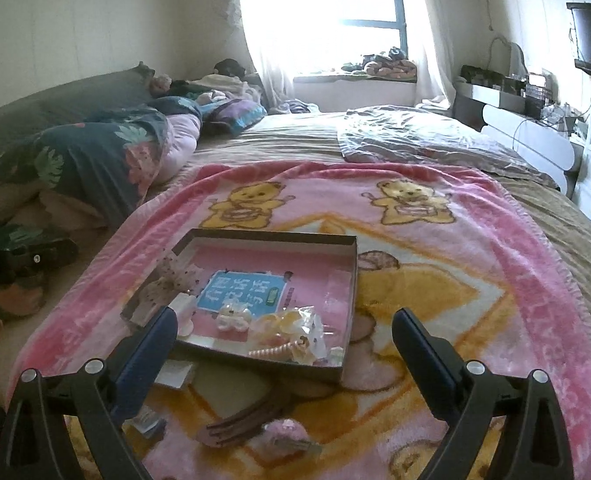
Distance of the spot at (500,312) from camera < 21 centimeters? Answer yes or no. No.
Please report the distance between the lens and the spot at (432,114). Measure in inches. Somewhere near 56.5 inches.
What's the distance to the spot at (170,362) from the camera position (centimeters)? The depth is 27.0 centimeters.
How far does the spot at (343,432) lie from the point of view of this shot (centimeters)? Around 21.0 centimeters.
